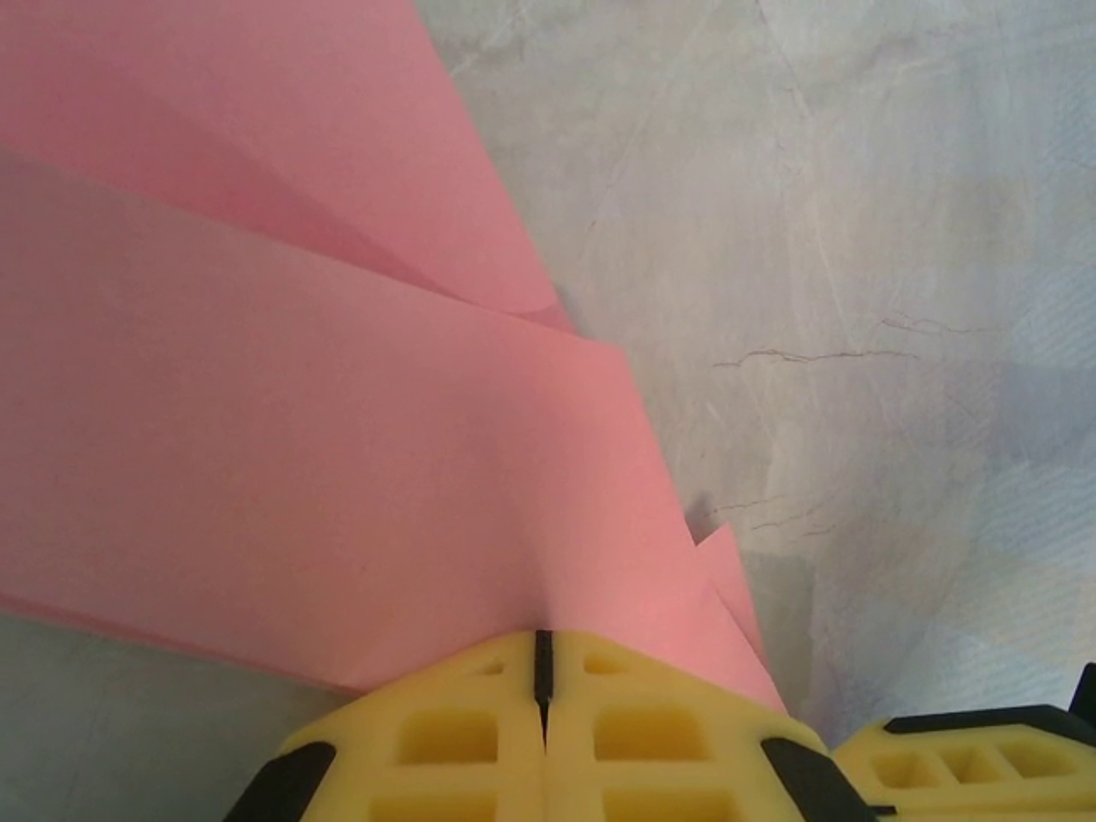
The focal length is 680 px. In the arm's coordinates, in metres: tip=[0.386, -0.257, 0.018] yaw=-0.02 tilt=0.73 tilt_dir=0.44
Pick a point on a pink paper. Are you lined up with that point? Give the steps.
Pink paper: at (298, 463)
Where the gripper would land if lowered vertically: (541, 665)
Error right in the picture ≈ -0.032 m
Error up in the picture ≈ 0.034 m
Picture right, in the arm's axes = (cos(yaw), sin(yaw)) = (cos(-0.02), sin(-0.02)) = (1.000, -0.020)
Picture up, in the arm's axes = (-sin(yaw), cos(yaw)) = (0.020, 1.000)
Move = error right × picture right + error up × picture up = -0.032 × (1.000, -0.020) + 0.034 × (0.020, 1.000) = (-0.031, 0.035) m
New position = tip + move = (0.386, -0.257) + (-0.031, 0.035) = (0.355, -0.222) m
Length of the move = √((-0.031)² + 0.035²) = 0.047 m
Lined up (within 0.02 m)? 0.047 ≥ 0.02, so no
